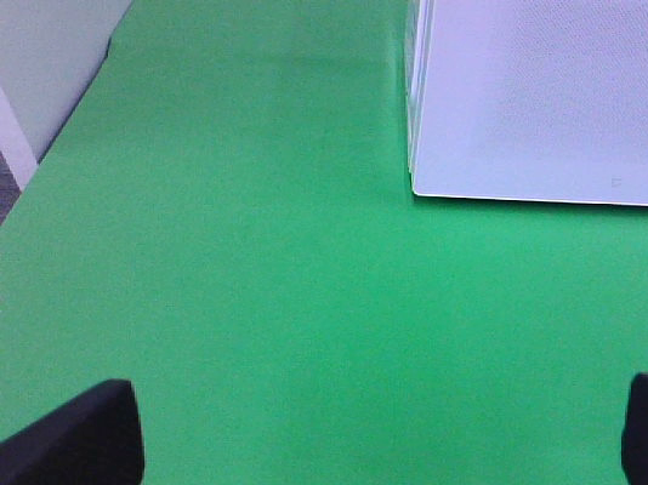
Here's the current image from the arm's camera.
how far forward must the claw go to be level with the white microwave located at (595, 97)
368 millimeters

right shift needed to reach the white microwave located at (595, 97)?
yes

